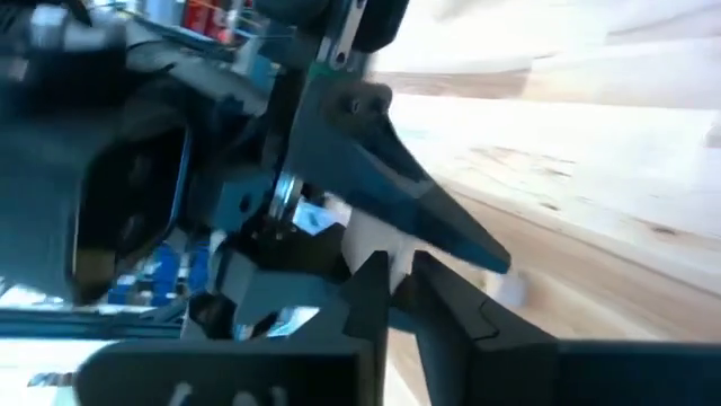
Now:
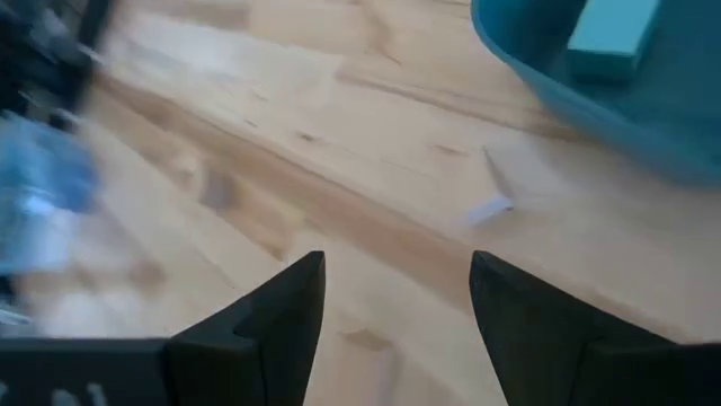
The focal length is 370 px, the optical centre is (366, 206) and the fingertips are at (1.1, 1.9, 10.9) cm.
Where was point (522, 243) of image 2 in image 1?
out of view
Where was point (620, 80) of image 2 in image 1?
out of view
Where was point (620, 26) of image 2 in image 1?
out of view
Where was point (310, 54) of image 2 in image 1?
[648, 112]
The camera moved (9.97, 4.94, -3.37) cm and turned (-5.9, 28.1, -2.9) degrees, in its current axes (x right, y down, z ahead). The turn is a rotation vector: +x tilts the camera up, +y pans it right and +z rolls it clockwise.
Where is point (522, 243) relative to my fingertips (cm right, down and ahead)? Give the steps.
In image 1: out of view, so can't triangulate
Estimated depth ≈ 20.4 cm
Right of the camera = (x - centre x) * depth / focal length = (522 - 366) * 20.4 / 370 = 8.6 cm
Down from the camera = (y - centre y) * depth / focal length = (243 - 206) * 20.4 / 370 = 2.0 cm
Offset = (right, down, depth) - fingertips = (8.6, 2.0, 20.4) - (1.1, 1.9, 10.9) = (7.5, 0.1, 9.5) cm
If I closed now, would that point be between the fingertips? no
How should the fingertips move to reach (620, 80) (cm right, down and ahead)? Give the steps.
In image 1: out of view, so can't triangulate
Estimated depth ≈ 18.5 cm
Right of the camera ≈ 12.9 cm
Down from the camera ≈ -6.4 cm
Offset = (right, down, depth) - fingertips = (12.9, -6.4, 18.5) - (1.1, 1.9, 10.9) = (11.8, -8.3, 7.6) cm
If I closed now, would that point be between the fingertips? no
